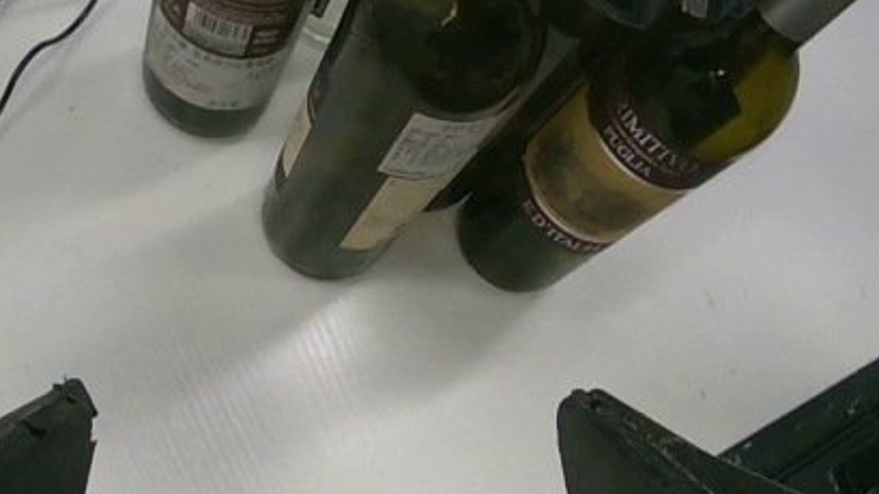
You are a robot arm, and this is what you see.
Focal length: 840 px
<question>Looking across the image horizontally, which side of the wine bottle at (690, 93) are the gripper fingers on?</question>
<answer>left</answer>
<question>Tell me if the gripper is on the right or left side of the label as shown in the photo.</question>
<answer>left</answer>
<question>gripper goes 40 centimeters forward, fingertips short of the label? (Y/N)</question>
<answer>N.</answer>
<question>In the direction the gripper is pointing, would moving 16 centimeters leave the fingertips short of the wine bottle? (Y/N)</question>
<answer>Y.</answer>
